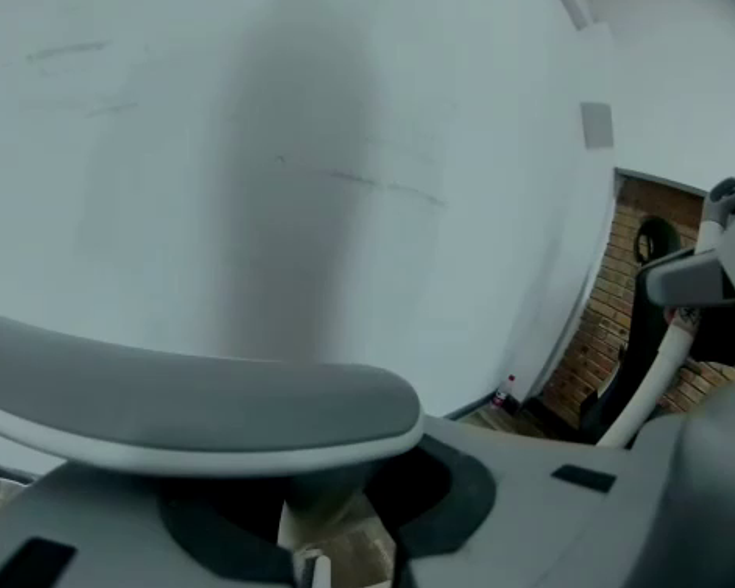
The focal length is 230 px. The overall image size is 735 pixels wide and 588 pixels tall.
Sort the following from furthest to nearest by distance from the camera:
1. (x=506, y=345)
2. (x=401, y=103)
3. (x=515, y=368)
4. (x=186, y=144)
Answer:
(x=515, y=368)
(x=506, y=345)
(x=401, y=103)
(x=186, y=144)

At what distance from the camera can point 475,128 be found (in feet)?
1.482

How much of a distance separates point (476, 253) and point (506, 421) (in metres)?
1.119

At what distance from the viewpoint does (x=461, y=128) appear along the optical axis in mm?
431

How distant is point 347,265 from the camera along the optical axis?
0.411 meters

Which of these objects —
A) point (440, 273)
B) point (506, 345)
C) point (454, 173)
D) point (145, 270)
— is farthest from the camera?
point (506, 345)

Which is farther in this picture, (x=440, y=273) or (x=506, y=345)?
(x=506, y=345)

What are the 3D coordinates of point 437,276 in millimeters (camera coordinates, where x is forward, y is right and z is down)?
(558, 166, -40)

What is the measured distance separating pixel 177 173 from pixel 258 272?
0.180 metres

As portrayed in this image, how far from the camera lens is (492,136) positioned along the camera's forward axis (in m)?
0.490

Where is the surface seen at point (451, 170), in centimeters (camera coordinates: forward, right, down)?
(45.9, 18.2, -25.4)

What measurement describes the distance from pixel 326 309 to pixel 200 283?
0.724 feet

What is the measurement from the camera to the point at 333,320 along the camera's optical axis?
0.441m

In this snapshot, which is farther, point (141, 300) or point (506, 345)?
point (506, 345)

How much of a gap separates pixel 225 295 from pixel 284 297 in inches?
3.77

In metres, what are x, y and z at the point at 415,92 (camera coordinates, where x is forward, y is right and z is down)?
(0.348, 0.101, -0.355)

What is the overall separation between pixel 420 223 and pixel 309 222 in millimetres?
232

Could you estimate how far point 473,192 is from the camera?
51.9 cm

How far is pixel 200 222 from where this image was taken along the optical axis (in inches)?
10.07

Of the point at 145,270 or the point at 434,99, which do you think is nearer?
the point at 145,270

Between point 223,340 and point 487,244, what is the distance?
669 mm

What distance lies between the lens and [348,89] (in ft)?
0.953

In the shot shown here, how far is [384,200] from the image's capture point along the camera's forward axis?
0.402 m
